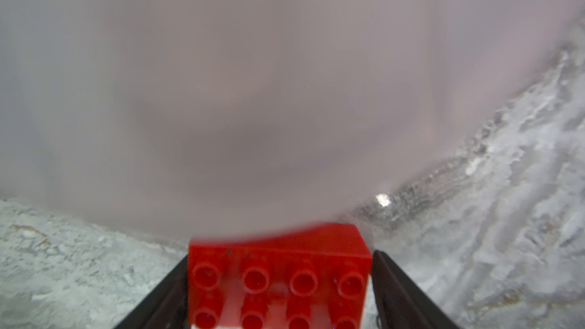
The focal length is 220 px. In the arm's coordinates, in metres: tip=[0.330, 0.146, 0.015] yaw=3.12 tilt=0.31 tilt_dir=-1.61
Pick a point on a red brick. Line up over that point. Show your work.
Red brick: pixel (276, 274)
Going straight down, the gripper lands at: (285, 265)
Gap right in the image ≈ -0.003 m
Gap up in the image ≈ 0.011 m, after correcting for the viewing angle (in raw pixels, the point is below the landing spot)
Image right, in the arm's axes = (cos(yaw), sin(yaw)) = (cos(3.12), sin(3.12)) = (-1.000, 0.022)
Image up, in the arm's axes = (-sin(yaw), cos(yaw)) = (-0.022, -1.000)
Move = gap right × image right + gap up × image up = -0.003 × (-1.000, 0.022) + 0.011 × (-0.022, -1.000) = (0.003, -0.011) m
New position = tip + move = (0.330, 0.146) + (0.003, -0.011) = (0.333, 0.135) m
Length of the move = √(0.003² + (-0.011)²) = 0.011 m
Lined up already (within 0.02 m)? 0.011 < 0.02, so yes
